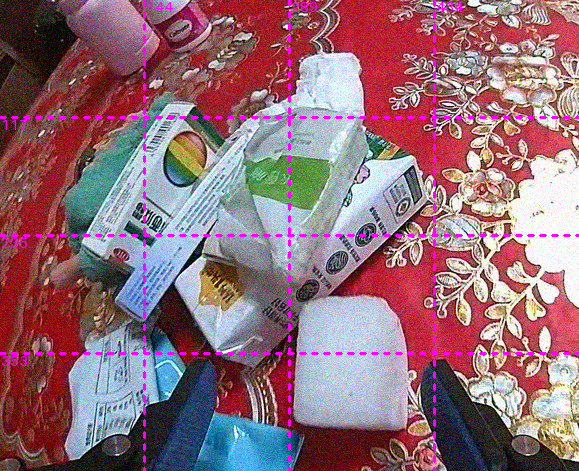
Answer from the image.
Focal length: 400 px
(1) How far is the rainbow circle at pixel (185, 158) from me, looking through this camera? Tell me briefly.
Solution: 0.226 m, roughly.
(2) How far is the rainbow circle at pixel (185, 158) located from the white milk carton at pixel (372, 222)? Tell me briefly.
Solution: Best guess: 0.120 m.
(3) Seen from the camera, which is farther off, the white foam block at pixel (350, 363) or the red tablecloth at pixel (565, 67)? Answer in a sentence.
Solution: It's the red tablecloth.
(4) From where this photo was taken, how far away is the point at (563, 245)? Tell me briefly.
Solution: Close to 0.151 m.
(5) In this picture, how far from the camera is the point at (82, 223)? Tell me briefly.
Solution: Somewhere near 0.227 m.
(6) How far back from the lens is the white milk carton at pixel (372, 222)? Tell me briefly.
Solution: 0.168 m or so.
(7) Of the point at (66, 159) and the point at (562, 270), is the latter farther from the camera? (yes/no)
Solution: No
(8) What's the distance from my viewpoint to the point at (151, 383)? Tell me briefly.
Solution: 0.164 m, roughly.
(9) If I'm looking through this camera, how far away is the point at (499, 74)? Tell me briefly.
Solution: Roughly 0.210 m from the viewpoint.
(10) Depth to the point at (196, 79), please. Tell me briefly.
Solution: Estimated at 0.335 m.
